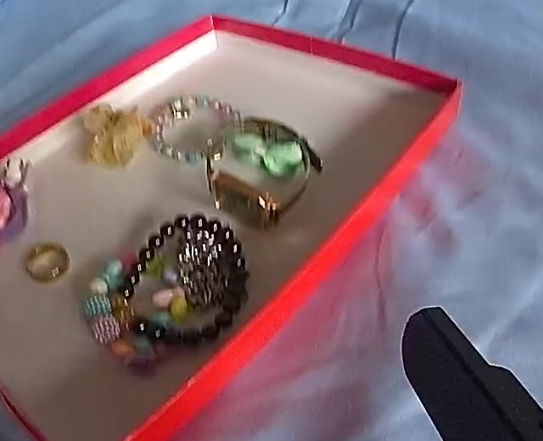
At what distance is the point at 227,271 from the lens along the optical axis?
0.754 ft

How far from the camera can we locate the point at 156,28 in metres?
0.502

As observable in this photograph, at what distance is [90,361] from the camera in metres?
0.207

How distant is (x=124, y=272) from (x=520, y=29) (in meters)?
0.350

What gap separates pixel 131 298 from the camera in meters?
0.230

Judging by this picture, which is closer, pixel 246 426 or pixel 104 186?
pixel 246 426

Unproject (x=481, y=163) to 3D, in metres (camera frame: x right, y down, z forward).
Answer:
(0.120, -0.029, 0.280)

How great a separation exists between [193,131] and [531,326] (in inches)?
9.08

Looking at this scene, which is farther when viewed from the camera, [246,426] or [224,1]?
[224,1]

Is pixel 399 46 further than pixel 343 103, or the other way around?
pixel 399 46

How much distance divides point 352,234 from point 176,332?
8.8 centimetres

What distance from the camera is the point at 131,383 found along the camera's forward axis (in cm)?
19.9

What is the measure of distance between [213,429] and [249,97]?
232 mm

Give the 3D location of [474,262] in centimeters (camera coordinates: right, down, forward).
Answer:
(9.3, 2.1, 22.6)

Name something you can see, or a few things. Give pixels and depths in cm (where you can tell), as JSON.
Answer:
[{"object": "green bow", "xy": [282, 157], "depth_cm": 27.7}, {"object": "gold ring", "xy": [47, 262]}]

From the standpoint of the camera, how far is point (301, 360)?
0.652 ft

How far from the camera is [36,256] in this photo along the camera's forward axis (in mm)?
253

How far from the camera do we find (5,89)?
0.447m
